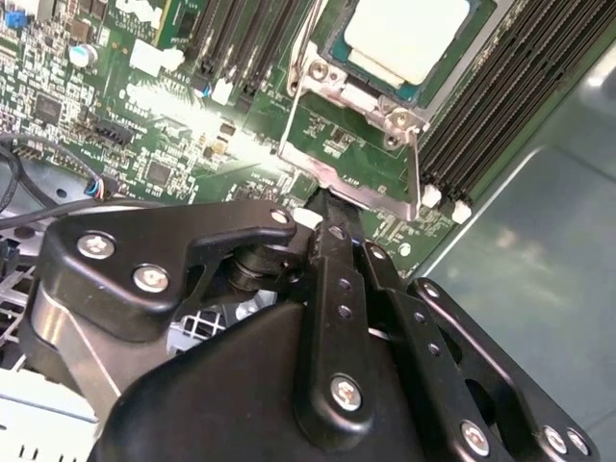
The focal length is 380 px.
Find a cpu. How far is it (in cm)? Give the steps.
Pixel: (409, 33)
Edges: (346, 43), (449, 43)
Span in the image = 449 - 346 = 103 px
Physical span ≈ 4.5 cm
Distance = focal length * physical span / span in the image = 380 * 4.5 / 103 = 16.6 cm
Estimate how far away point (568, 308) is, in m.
0.144
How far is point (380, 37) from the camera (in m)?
0.163
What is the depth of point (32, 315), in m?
0.073
